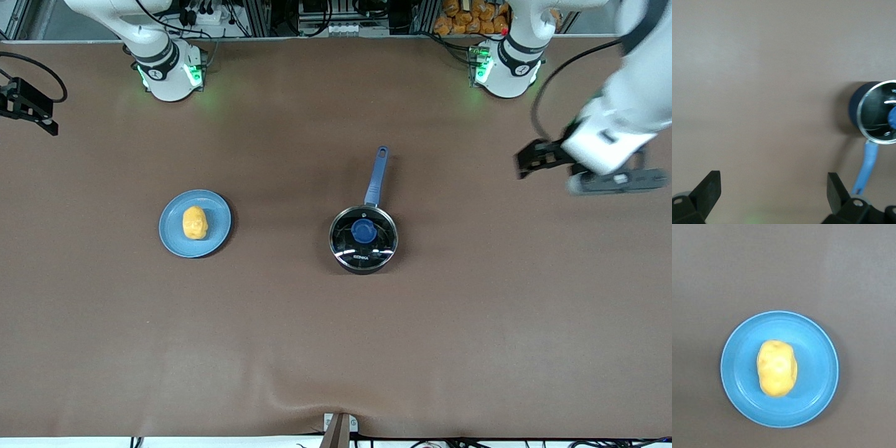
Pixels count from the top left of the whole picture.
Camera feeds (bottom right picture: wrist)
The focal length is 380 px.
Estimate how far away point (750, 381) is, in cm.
65.3
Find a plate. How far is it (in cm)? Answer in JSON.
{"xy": [818, 372], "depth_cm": 64.8}
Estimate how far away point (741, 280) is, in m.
0.64
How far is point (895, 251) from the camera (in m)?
0.62
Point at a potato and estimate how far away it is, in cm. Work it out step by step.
Pixel: (776, 368)
Edges: (777, 340), (777, 396)
Size in pixels = 396 - 340 = 56 px
Physical size: about 9.1 cm
Distance from the camera = focal length * physical size / size in pixels = 380 * 9.1 / 56 = 61.8 cm
